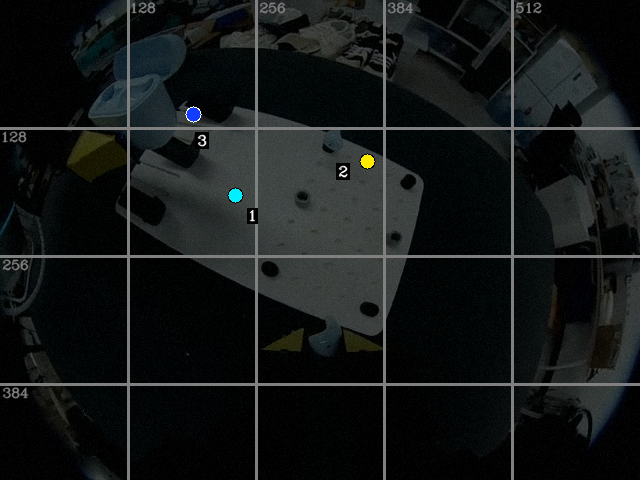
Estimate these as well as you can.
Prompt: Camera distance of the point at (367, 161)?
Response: 184 mm

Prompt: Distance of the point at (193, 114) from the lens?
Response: 169 mm

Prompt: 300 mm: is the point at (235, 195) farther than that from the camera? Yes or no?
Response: No

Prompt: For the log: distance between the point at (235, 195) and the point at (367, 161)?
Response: 123 mm

